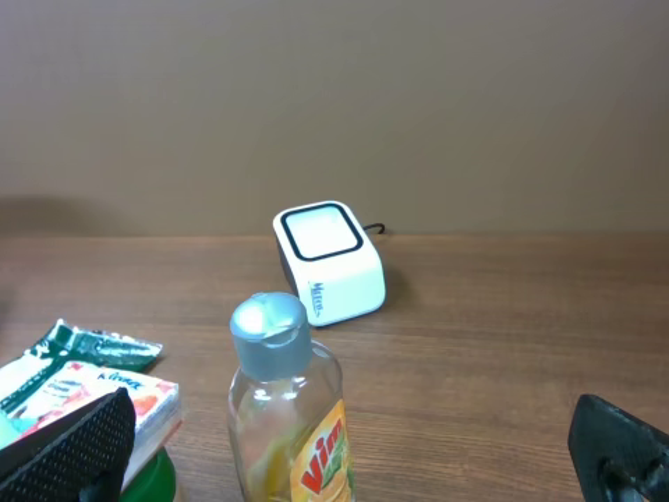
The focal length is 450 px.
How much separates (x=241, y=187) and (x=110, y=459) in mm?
595

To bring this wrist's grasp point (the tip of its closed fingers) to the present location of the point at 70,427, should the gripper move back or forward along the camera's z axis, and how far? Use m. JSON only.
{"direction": "back", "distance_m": 0.018}

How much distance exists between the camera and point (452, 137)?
0.560 metres

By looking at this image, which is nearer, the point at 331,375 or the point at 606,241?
the point at 331,375

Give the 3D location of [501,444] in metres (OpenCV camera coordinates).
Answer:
(0.114, 0.132, 0.304)

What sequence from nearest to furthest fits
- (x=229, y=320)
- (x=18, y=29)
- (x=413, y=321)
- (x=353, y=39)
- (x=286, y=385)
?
(x=286, y=385) → (x=413, y=321) → (x=229, y=320) → (x=353, y=39) → (x=18, y=29)

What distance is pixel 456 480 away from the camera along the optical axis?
284mm

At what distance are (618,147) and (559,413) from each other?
359 mm

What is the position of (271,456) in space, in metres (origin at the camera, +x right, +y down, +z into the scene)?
(-0.026, 0.086, 0.190)

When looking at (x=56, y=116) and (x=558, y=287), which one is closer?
(x=558, y=287)

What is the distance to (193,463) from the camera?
1.052 ft

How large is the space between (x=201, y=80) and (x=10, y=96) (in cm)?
31.1

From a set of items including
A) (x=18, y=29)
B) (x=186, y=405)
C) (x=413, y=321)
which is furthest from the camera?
(x=18, y=29)

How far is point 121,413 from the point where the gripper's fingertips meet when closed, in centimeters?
4.6

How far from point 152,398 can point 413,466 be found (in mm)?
174

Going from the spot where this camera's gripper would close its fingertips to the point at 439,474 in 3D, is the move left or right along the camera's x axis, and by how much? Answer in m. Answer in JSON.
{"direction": "right", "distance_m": 0.065}

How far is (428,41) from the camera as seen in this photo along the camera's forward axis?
51.5 centimetres

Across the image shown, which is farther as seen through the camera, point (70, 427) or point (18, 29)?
point (18, 29)

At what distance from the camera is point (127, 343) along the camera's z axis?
448mm

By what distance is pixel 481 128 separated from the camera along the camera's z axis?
547mm

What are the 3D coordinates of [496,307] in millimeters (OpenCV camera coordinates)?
(165, 57, 450)

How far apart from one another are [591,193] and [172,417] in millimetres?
540

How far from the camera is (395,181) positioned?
1.983 ft

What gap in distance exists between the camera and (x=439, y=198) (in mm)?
601

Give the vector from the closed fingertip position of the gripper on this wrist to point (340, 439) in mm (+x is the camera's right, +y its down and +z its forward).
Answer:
(0, 53, 114)

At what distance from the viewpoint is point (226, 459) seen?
0.321m

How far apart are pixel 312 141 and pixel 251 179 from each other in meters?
0.110
